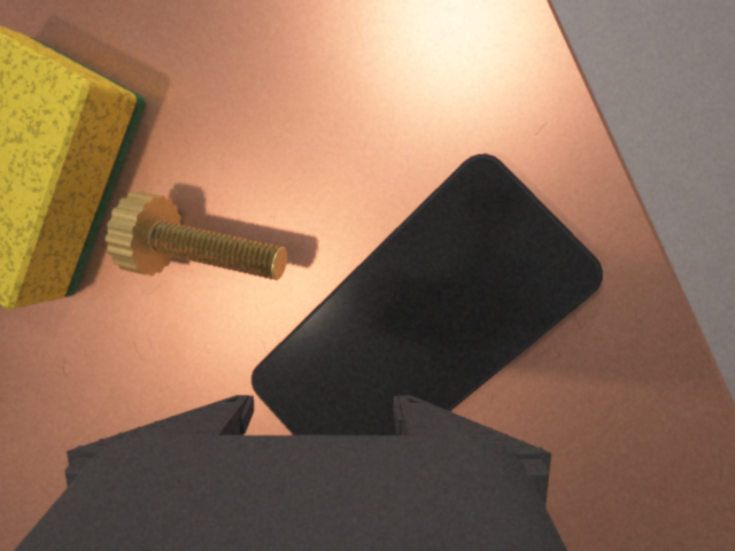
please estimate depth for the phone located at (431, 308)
229 millimetres.
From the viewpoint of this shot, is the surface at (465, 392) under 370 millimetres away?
Yes.
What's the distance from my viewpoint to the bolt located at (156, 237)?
236 millimetres.
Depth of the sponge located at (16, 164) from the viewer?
230 millimetres.
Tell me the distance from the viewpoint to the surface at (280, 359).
249 millimetres.
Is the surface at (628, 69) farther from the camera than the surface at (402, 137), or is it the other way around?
The surface at (628, 69).
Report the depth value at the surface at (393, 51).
226 millimetres.
